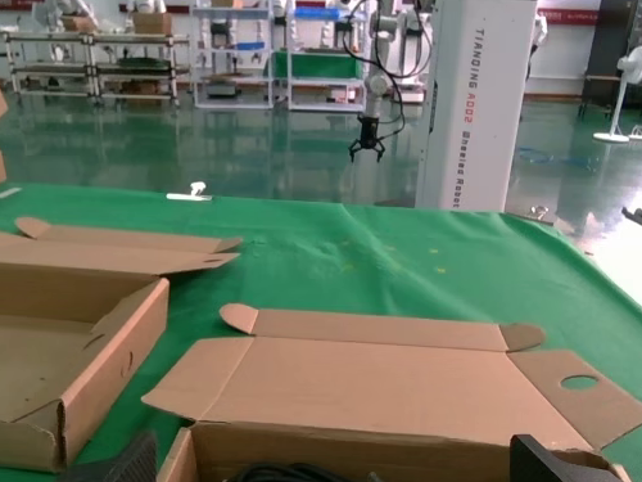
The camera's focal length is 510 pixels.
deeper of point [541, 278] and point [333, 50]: Point [333, 50]
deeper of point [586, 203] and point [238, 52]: Point [238, 52]
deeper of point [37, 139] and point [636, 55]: Point [636, 55]
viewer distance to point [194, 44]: 16 ft
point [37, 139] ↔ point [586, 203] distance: 12 ft
